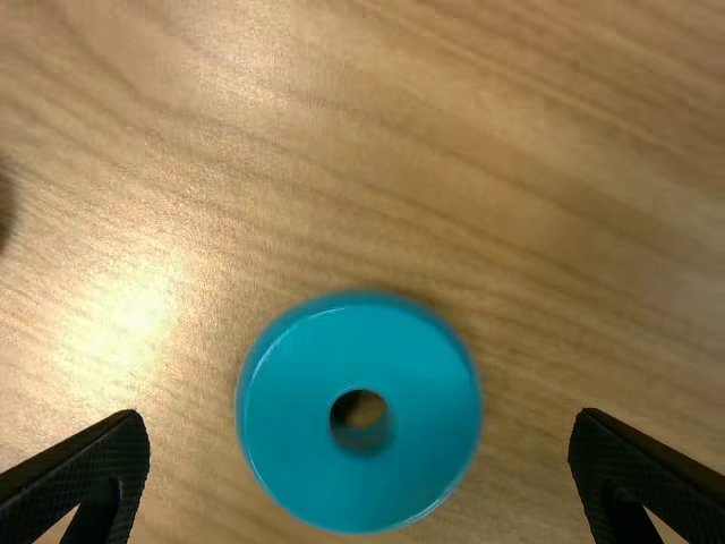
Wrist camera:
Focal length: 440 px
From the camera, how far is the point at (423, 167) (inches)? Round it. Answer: ~5 in
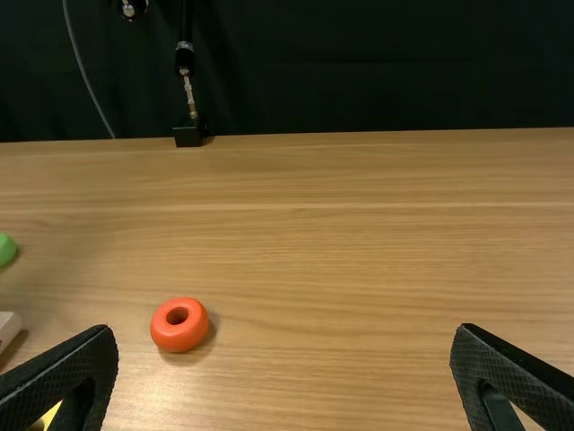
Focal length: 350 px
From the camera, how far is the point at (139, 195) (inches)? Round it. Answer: ~18 in
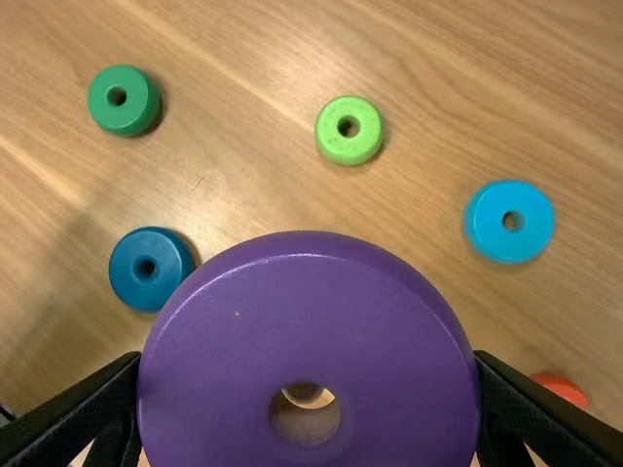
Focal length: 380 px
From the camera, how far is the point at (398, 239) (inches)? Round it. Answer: ~12 in
